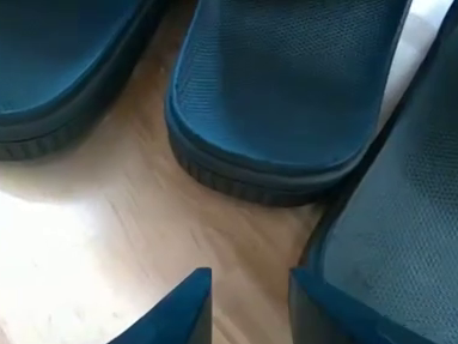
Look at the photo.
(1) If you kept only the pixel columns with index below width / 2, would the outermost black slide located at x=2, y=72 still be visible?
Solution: Yes.
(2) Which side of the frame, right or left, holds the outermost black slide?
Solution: Left.
